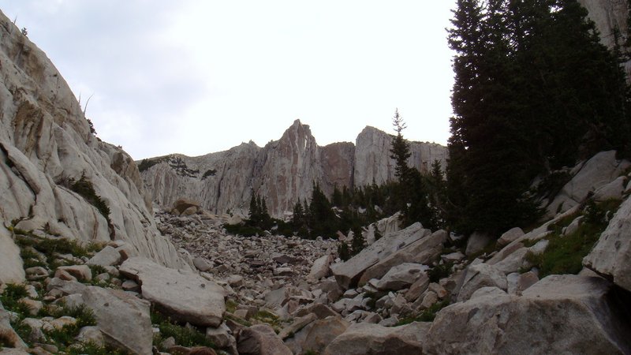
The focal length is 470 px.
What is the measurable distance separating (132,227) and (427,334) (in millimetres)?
19572

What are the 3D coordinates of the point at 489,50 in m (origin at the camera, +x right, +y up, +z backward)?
(10.60, 7.72, -28.81)

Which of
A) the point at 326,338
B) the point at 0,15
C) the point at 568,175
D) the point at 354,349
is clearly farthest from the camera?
the point at 0,15

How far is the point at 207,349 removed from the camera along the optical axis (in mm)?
11719

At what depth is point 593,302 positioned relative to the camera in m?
9.45

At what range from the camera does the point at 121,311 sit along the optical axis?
35.1 ft

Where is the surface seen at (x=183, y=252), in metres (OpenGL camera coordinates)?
(-12.39, -6.99, -44.31)

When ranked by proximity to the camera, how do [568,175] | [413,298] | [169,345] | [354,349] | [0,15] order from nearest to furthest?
1. [169,345]
2. [354,349]
3. [413,298]
4. [568,175]
5. [0,15]

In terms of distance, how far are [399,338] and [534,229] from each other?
36.3ft

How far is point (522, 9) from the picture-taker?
41.5 m

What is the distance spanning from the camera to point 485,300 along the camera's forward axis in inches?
444

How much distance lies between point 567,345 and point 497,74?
2224cm

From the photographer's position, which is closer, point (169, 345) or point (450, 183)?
point (169, 345)

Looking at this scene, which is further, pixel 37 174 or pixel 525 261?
pixel 37 174

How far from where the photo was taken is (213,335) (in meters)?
13.1

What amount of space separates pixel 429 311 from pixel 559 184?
12826 millimetres

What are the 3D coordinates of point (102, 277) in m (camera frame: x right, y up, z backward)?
(-6.18, -2.90, -13.74)

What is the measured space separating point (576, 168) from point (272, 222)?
51073 millimetres

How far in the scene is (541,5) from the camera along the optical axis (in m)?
43.5

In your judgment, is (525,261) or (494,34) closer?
(525,261)

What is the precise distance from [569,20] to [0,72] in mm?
38784

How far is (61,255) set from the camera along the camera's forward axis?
47.1 ft

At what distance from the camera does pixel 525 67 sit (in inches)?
1321
